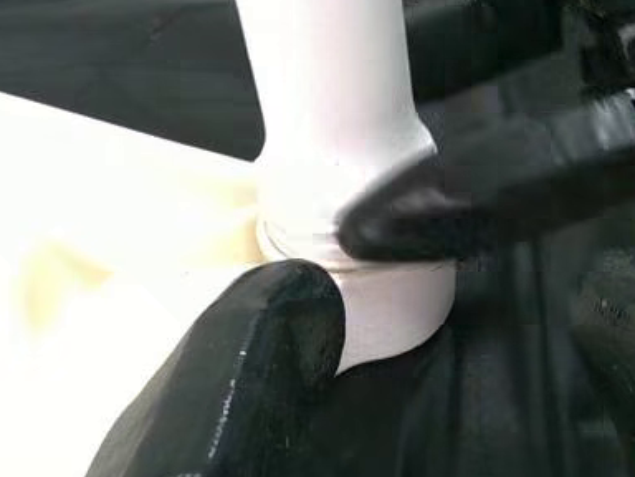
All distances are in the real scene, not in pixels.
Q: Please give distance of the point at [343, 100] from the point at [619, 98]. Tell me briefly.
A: Just about 60 mm.
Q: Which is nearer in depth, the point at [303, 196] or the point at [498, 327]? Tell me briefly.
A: Closer: the point at [303, 196]
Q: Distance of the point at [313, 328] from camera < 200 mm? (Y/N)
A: Y.
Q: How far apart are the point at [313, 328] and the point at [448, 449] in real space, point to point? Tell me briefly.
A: Close to 113 mm.
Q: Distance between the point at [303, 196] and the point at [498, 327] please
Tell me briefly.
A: 90 mm
